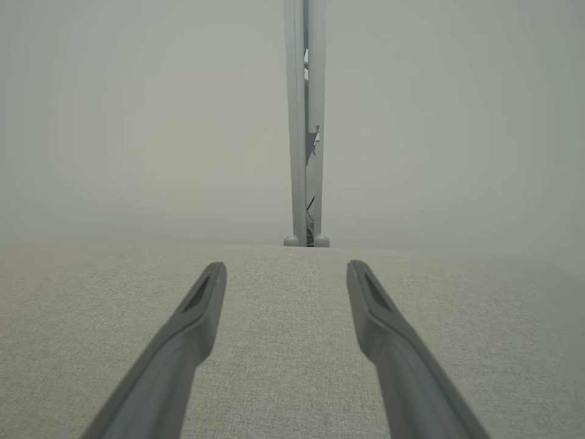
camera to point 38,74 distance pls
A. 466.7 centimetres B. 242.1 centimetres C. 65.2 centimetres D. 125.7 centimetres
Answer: C
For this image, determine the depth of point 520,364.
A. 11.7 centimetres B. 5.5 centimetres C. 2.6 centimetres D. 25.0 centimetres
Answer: D
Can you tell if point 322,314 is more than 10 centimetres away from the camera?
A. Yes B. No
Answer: A
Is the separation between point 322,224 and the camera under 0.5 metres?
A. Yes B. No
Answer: B
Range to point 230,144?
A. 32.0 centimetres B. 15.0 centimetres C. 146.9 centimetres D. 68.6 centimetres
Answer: D
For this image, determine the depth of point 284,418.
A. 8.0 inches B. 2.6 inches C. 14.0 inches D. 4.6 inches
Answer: A
